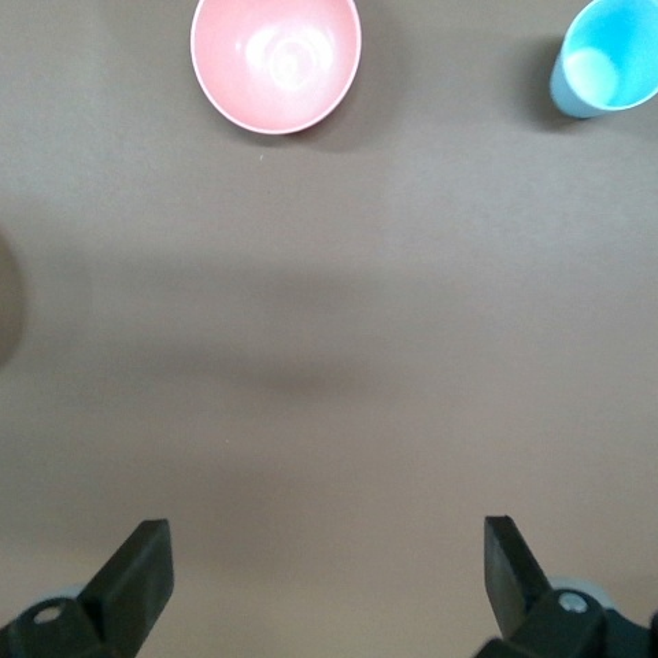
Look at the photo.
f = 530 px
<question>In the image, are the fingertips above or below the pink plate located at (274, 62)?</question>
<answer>below</answer>
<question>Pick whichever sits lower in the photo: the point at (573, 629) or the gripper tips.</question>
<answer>the point at (573, 629)</answer>
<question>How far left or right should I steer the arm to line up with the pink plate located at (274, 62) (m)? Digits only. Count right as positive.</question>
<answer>-0.064</answer>
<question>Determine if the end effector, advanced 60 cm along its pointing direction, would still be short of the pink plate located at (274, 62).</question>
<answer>nope</answer>
